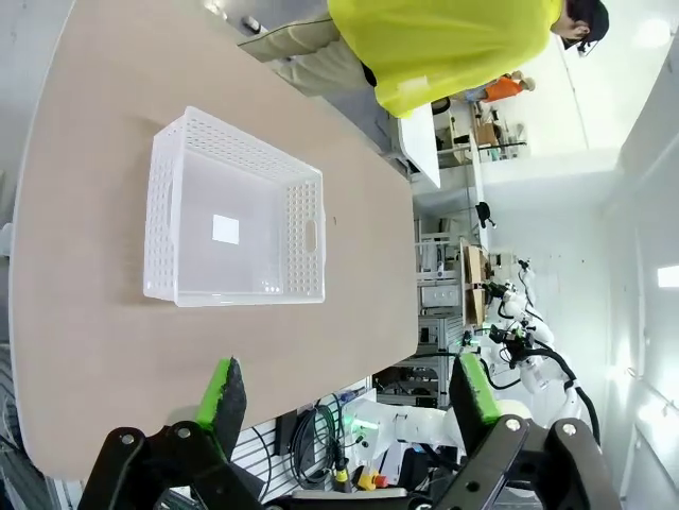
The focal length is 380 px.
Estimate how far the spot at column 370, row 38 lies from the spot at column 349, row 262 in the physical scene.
661 mm.
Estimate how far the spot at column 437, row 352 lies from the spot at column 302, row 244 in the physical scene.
2043 mm.
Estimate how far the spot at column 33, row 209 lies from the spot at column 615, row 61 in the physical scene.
5150 mm.
